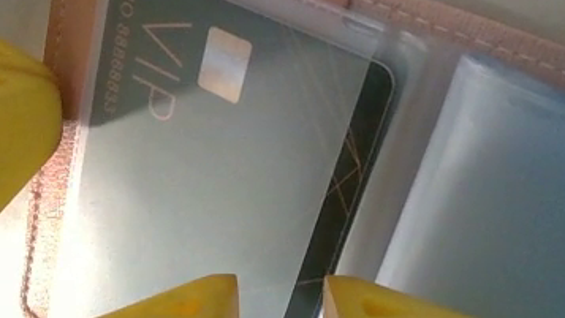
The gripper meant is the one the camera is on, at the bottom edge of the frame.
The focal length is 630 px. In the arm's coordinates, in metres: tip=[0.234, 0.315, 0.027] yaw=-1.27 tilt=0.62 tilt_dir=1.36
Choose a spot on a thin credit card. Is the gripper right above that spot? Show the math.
Thin credit card: at (235, 128)
Where the gripper would land: (308, 284)
Offset right in the image ≈ -0.013 m
Offset up in the image ≈ 0.024 m
Image right, in the arm's axes = (cos(yaw), sin(yaw)) = (cos(-1.27), sin(-1.27)) = (0.296, -0.955)
Image up, in the arm's axes = (-sin(yaw), cos(yaw)) = (0.955, 0.296)
Move = offset right × image right + offset up × image up = -0.013 × (0.296, -0.955) + 0.024 × (0.955, 0.296) = (0.019, 0.020) m
Goal = tip + move = (0.234, 0.315) + (0.019, 0.020) = (0.253, 0.335) m
Distance to move = √(0.019² + 0.020²) = 0.028 m
Lined up (within 0.02 m)? 0.028 ≥ 0.02, so no
